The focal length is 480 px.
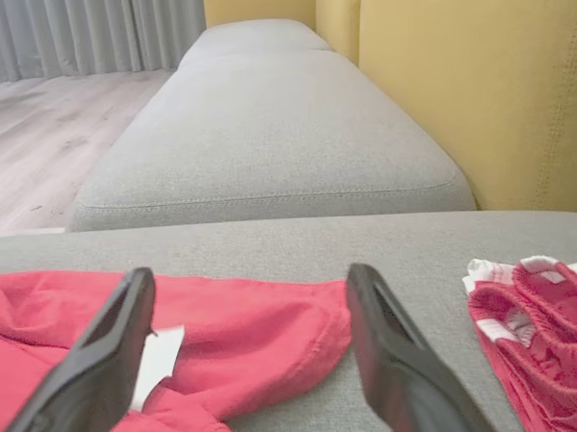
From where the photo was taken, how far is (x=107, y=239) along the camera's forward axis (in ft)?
1.41

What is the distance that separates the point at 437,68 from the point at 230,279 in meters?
0.64

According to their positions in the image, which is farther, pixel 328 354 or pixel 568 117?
pixel 568 117

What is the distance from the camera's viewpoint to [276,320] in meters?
0.28

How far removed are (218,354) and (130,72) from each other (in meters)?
3.73

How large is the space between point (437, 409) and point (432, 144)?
0.70 meters

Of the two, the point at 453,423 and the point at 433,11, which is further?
the point at 433,11

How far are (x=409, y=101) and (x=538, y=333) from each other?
2.625 ft

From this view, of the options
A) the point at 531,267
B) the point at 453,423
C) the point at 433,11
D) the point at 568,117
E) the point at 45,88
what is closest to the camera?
the point at 453,423

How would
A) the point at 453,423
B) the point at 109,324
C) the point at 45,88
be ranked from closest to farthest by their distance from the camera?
the point at 453,423 < the point at 109,324 < the point at 45,88

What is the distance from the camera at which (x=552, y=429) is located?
22.6 centimetres

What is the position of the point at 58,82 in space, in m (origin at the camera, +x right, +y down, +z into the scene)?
(-1.694, -0.988, 3.394)

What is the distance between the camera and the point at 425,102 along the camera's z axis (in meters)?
0.89

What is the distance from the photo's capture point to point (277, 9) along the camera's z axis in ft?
8.70

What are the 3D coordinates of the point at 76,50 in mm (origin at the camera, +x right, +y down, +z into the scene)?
(-1617, -1266, 3543)

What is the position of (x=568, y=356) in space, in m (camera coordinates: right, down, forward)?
(0.135, 0.068, 0.237)

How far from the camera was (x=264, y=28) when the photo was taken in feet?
7.25

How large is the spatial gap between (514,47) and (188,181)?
1.389 ft

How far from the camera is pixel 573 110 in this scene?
53.0 cm

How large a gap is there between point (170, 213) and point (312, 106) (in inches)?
14.89

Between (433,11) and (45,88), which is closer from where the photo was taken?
(433,11)

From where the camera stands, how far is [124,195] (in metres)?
0.61

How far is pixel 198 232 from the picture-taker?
0.43 metres
